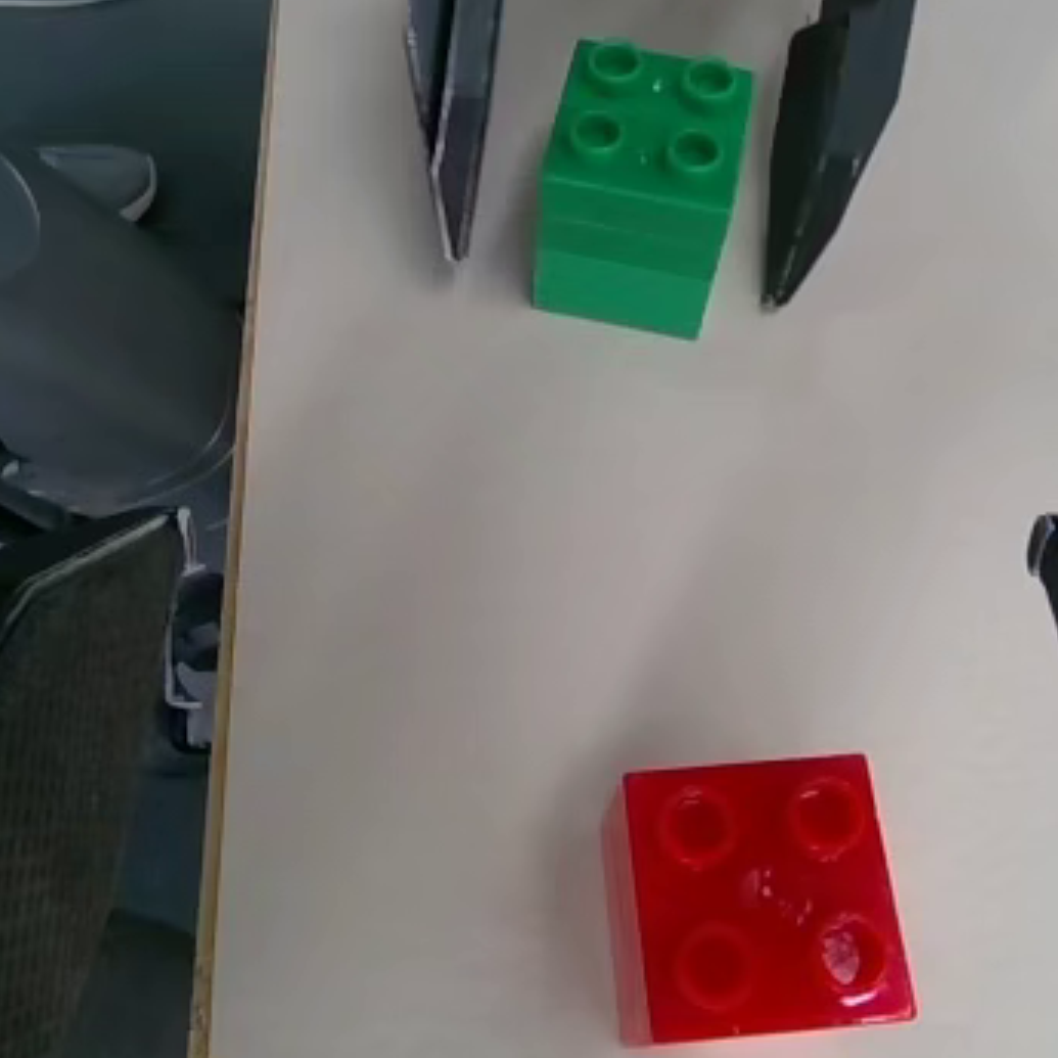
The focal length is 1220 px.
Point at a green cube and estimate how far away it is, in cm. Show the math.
Position in the image: (648, 145)
Edge pixels: (611, 319), (664, 58)
Span in the image = √((664 - 611)² + (319 - 58)²) = 266 px
True span ≈ 4.5 cm
Depth = focal length · true span / span in the image = 1220 · 4.5 / 266 = 20.6 cm
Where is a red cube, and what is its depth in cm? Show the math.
Position in the image: (749, 866)
Edge pixels: (744, 765), (768, 1031)
Span in the image = √((768 - 744)² + (1031 - 765)²) = 267 px
True span ≈ 3.0 cm
Depth = focal length · true span / span in the image = 1220 · 3.0 / 267 = 13.7 cm
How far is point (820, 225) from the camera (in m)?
0.21
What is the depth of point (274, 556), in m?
0.20
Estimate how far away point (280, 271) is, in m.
0.22
